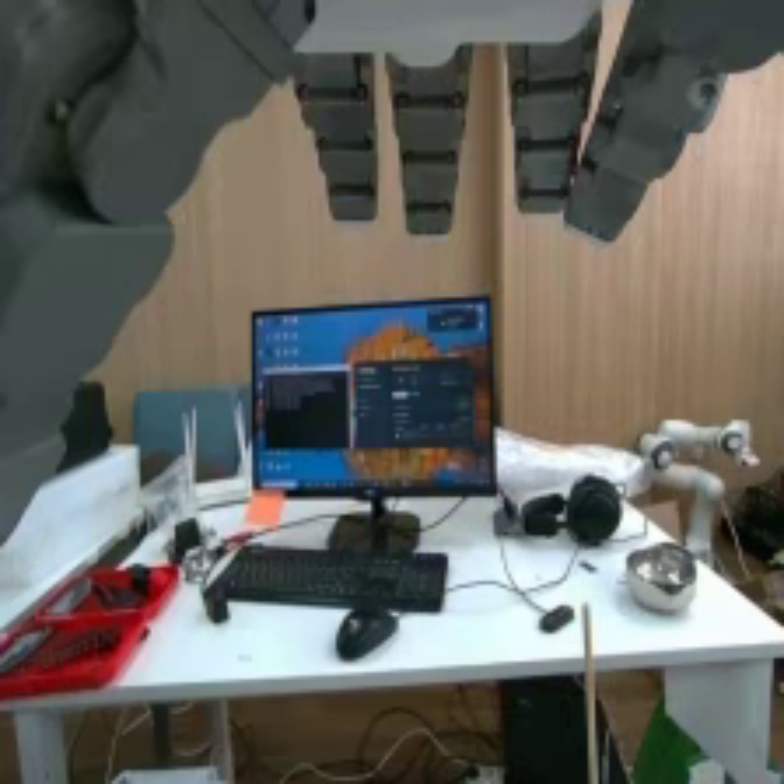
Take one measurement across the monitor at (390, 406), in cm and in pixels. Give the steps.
Physical span ~ 53.5 cm
Edge pixels: (252, 410), (490, 404)
Apparent span = sqrt((490 - 252)**2 + (410 - 404)**2) = 238 px
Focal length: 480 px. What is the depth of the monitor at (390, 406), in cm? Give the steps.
Depth = focal length * physical span / apparent span = 480 * 53.5 / 238 = 107.9 cm
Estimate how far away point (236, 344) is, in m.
2.74
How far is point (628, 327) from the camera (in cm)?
256.8
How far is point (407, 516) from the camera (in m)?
1.14
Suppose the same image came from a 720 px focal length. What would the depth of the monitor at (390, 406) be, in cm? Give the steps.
Depth = focal length * physical span / apparent span = 720 * 53.5 / 238 = 161.8 cm
